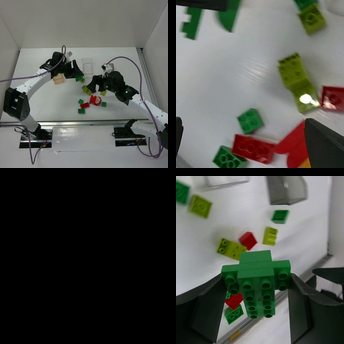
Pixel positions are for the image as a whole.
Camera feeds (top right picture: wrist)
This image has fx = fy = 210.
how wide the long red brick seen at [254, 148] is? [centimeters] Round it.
About 3 cm.
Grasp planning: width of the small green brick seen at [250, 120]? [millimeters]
About 36 mm.
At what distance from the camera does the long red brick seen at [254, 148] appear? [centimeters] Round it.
About 33 cm.
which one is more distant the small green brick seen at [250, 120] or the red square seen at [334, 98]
The small green brick.
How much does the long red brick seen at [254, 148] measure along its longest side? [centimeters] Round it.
About 7 cm.
